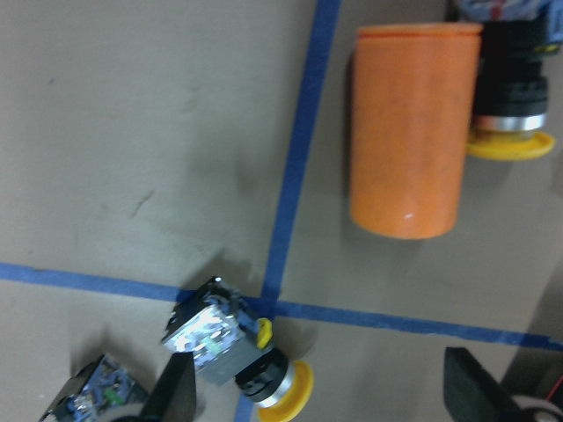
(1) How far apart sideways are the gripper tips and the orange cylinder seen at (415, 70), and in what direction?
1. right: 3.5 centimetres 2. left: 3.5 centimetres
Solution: 1
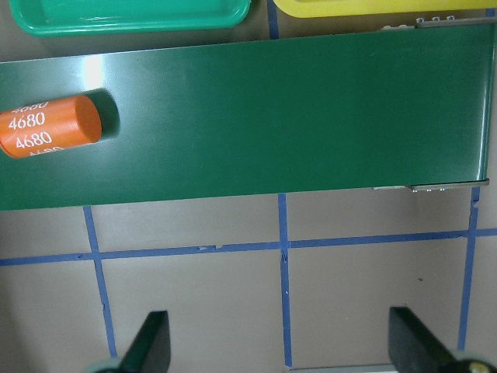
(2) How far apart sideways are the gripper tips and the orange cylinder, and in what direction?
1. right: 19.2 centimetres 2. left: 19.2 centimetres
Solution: 2
